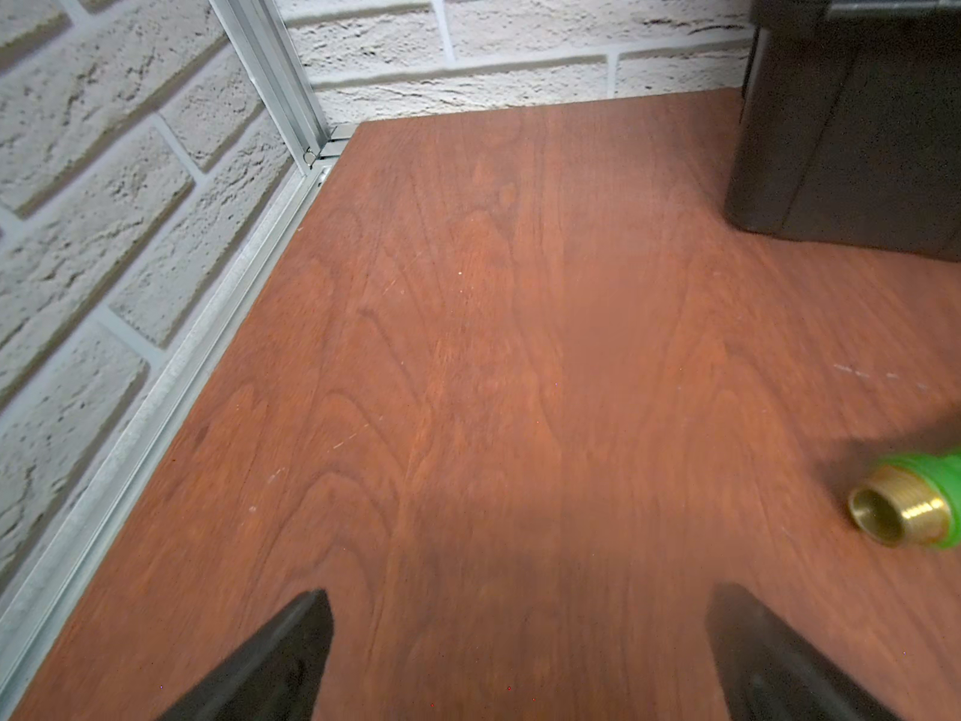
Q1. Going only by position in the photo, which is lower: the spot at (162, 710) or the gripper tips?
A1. The spot at (162, 710) is lower in the photo.

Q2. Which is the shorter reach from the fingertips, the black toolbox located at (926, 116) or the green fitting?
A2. The green fitting is closer.

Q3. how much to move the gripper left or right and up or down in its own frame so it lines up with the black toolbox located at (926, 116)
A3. Move 15.7 cm to the right and 9.8 cm up.

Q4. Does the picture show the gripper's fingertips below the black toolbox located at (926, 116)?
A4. Yes.

